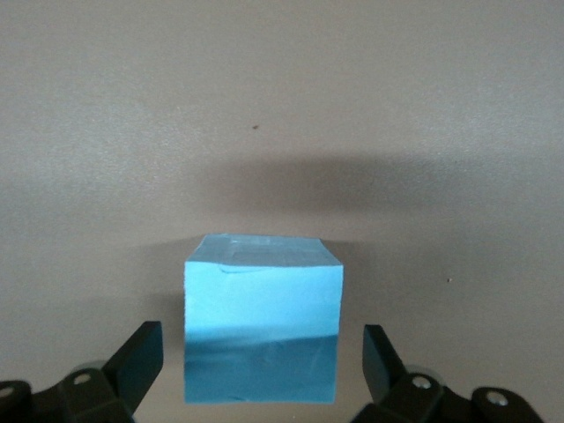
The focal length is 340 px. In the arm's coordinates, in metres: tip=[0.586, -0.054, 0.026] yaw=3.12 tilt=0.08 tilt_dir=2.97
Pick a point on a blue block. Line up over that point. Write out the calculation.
Blue block: at (263, 304)
Where the gripper would land: (263, 344)
Offset right in the picture ≈ 0.001 m
Offset up in the picture ≈ 0.034 m
Picture right, in the arm's axes = (cos(yaw), sin(yaw)) = (cos(3.12), sin(3.12)) = (-1.000, 0.022)
Picture up, in the arm's axes = (-sin(yaw), cos(yaw)) = (-0.022, -1.000)
Move = offset right × picture right + offset up × picture up = 0.001 × (-1.000, 0.022) + 0.034 × (-0.022, -1.000) = (-0.002, -0.034) m
New position = tip + move = (0.586, -0.054) + (-0.002, -0.034) = (0.584, -0.088) m
Length of the move = √((-0.002)² + (-0.034)²) = 0.034 m
Lined up already (within 0.02 m)? 0.034 ≥ 0.02, so no
